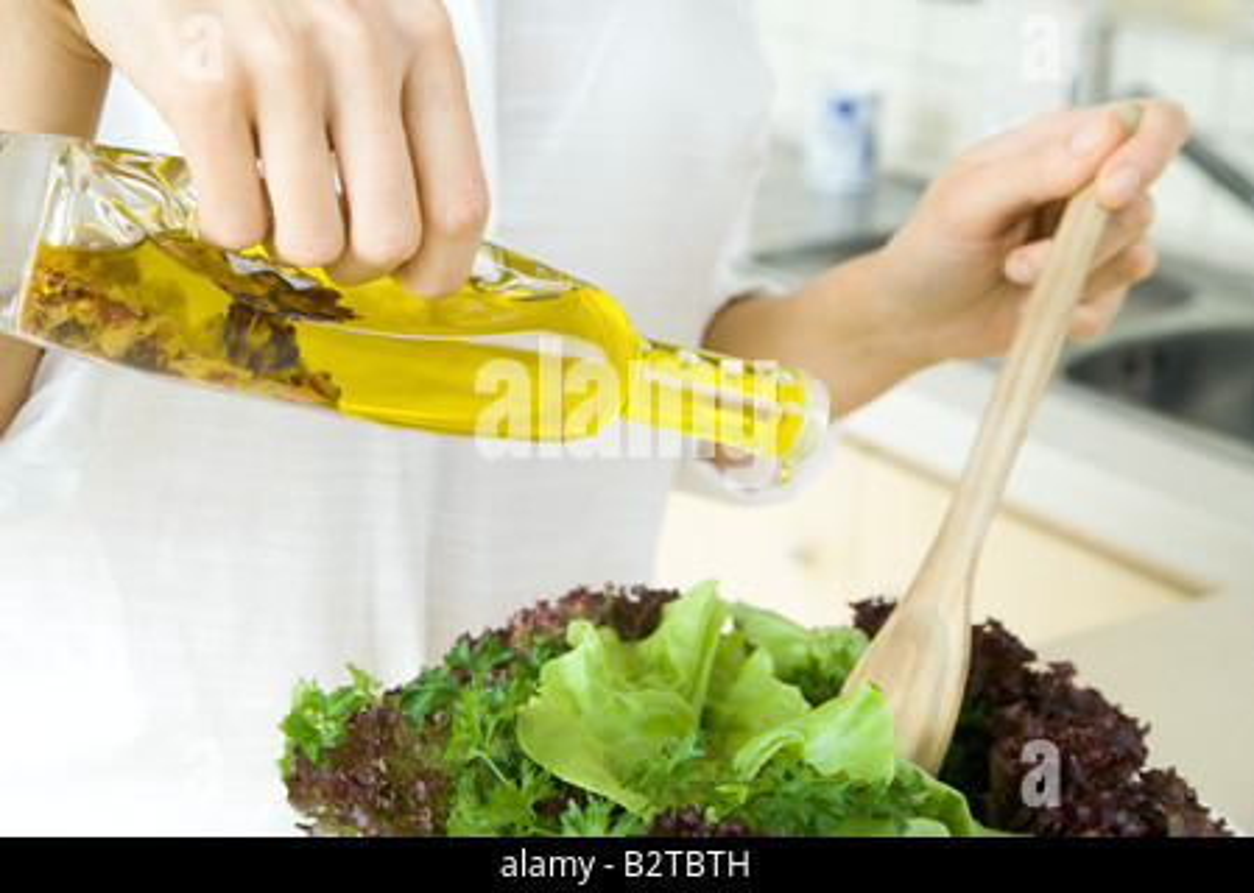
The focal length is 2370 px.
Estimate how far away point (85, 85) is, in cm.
68.0
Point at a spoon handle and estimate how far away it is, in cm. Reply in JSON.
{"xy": [1026, 372], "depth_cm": 75.6}
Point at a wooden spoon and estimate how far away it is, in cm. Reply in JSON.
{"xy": [978, 495], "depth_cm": 73.0}
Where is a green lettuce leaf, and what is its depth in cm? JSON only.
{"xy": [730, 724], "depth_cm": 69.1}
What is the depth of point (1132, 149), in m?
0.801
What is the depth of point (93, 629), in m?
0.862
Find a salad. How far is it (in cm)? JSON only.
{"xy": [707, 740], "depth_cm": 68.0}
